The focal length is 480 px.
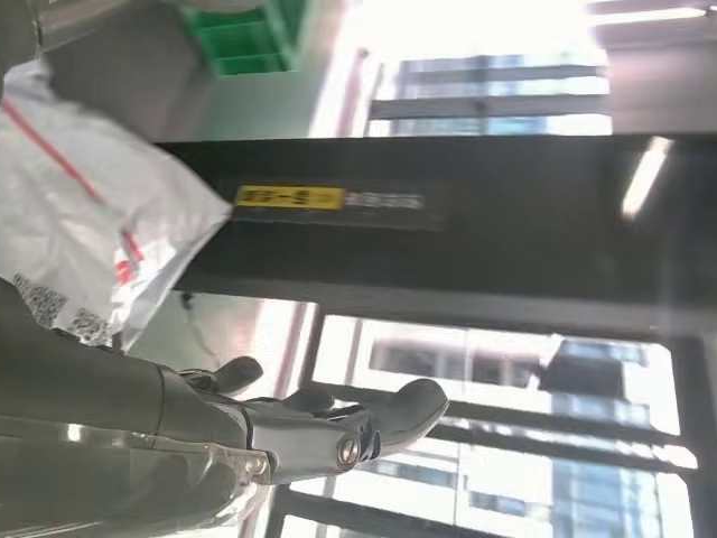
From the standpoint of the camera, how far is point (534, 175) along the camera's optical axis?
370 millimetres

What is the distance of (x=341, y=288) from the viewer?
1.164ft

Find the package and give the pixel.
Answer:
(85,223)

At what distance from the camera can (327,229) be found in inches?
14.93

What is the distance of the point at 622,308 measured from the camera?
1.049 feet

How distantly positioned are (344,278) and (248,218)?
0.350 feet

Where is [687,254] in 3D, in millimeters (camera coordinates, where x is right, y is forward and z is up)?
(210, 326, 9)

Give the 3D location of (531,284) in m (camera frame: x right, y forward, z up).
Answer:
(0.114, 0.331, -0.010)

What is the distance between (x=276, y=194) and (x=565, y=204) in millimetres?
224

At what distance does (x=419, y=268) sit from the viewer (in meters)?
0.349

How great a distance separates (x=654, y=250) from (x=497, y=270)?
0.099 m

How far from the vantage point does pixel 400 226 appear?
368 mm

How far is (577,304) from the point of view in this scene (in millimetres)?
324

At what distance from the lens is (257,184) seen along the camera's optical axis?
0.420 meters

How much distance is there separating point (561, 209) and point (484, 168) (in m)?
0.064
